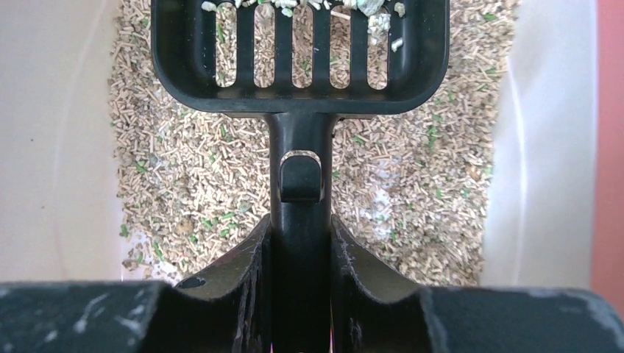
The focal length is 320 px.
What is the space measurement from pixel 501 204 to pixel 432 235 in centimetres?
4.3

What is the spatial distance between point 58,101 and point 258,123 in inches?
4.43

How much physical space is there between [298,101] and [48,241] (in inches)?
6.63

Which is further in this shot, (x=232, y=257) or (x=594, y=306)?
(x=232, y=257)

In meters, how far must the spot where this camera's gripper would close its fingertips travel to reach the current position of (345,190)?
0.061

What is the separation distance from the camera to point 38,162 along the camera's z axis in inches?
6.62

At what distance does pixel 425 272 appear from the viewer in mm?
199

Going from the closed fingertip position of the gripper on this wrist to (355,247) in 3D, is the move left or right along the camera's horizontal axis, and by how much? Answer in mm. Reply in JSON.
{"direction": "right", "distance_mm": 18}

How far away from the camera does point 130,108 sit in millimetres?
207

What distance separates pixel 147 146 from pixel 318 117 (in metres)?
0.150

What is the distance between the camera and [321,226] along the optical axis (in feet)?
0.373

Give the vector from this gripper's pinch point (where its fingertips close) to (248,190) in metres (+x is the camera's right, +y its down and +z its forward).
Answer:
(-0.036, -0.013, 0.051)

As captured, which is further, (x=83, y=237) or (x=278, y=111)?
(x=83, y=237)

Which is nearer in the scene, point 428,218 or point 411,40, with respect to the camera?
point 411,40

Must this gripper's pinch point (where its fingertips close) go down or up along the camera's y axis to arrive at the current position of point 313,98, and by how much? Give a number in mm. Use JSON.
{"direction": "up", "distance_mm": 48}

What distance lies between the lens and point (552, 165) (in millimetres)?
149

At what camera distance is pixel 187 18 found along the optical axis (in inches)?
4.68

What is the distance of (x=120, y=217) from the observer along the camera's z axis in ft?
0.697

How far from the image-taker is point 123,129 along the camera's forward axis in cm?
20.7

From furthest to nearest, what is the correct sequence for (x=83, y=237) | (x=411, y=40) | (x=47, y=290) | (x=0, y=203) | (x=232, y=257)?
1. (x=83, y=237)
2. (x=0, y=203)
3. (x=411, y=40)
4. (x=232, y=257)
5. (x=47, y=290)

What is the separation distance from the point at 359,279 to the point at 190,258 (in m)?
0.161

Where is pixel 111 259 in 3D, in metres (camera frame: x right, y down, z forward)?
(-0.135, 0.055, 0.212)

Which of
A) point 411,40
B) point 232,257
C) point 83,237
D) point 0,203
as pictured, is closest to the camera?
point 232,257

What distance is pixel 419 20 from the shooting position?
118 mm

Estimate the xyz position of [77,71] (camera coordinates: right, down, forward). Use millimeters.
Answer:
(-140, -64, 188)

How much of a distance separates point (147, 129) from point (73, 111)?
0.041 meters

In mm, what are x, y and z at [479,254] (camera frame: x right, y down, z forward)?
(102, 46, 193)
